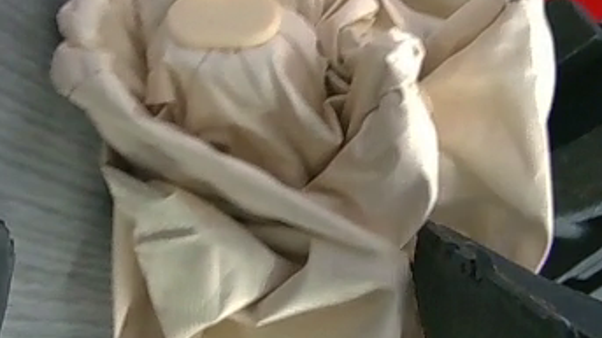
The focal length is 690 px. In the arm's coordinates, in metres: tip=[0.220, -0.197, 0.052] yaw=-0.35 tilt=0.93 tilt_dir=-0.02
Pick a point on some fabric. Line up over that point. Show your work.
Fabric: pixel (278, 170)
Spot straight below the gripper: (82, 172)
Gap right in the picture: about 0.012 m
Gap up in the picture: about 0.016 m
Picture right, in the arm's axes = (cos(yaw), sin(yaw)) = (cos(-0.35), sin(-0.35)) = (0.939, -0.343)
Picture up, in the arm's axes = (-sin(yaw), cos(yaw)) = (0.343, 0.939)
Move = gap right * picture right + gap up * picture up = 0.012 * (0.939, -0.343) + 0.016 * (0.343, 0.939) = (0.017, 0.011) m
Target = tip + move = (0.220, -0.197) + (0.017, 0.011) = (0.237, -0.186) m
Distance to move = sqrt(0.017^2 + 0.011^2) = 0.02025 m
Lined up before the move (within 0.02 m)? 0.02025 >= 0.02, so no
